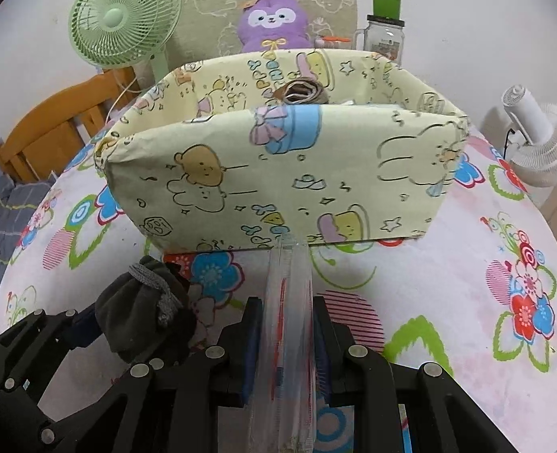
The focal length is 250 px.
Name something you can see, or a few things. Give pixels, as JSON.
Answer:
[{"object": "clear plastic zip bag", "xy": [288, 328]}]

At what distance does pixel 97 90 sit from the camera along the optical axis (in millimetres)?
465

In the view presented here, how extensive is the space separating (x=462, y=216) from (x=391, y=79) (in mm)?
129

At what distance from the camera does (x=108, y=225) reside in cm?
20.2

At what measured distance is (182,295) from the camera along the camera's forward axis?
12.6cm

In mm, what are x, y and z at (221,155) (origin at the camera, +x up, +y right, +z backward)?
(30, -24, -98)

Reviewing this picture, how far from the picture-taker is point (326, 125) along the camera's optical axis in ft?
0.296

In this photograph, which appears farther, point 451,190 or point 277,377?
point 451,190

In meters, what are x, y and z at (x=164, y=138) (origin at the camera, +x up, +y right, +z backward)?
(0.037, -0.047, -0.091)

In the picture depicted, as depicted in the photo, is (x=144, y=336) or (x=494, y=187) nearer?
(x=144, y=336)

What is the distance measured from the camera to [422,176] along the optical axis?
0.111 m

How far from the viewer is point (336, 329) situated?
0.292 ft

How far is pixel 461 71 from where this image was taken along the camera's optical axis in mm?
423

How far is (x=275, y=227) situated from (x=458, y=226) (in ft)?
0.498

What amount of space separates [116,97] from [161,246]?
60.6 centimetres

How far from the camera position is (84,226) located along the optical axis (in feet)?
0.678

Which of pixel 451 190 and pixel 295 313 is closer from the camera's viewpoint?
pixel 295 313

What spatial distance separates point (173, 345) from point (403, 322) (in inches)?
5.11
